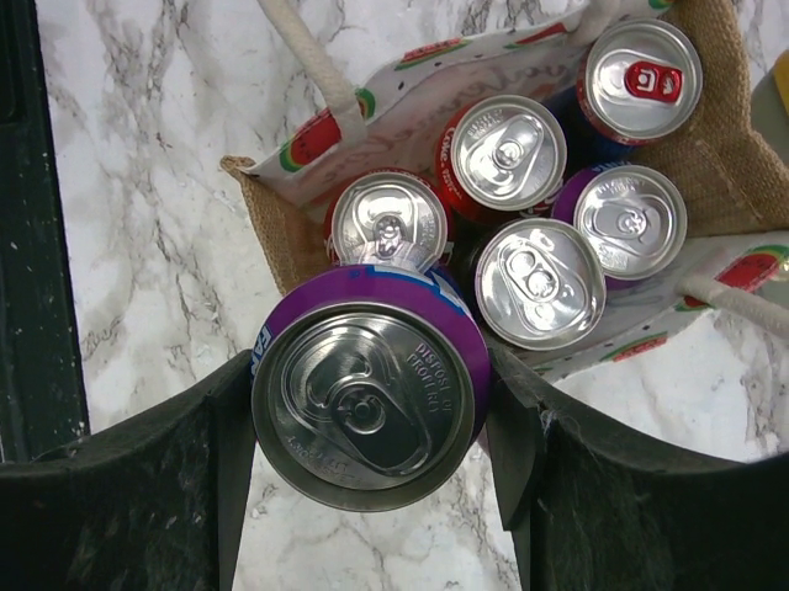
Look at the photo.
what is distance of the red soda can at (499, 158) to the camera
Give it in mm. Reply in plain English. That's 224 mm.
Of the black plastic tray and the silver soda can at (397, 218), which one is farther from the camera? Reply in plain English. I think the black plastic tray.
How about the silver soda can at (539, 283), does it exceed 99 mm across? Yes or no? No
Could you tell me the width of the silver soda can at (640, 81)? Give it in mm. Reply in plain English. The silver soda can at (640, 81): about 52 mm.
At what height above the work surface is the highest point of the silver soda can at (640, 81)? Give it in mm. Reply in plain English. Its top is 136 mm up.
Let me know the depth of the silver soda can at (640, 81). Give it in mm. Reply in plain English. 206 mm, roughly.
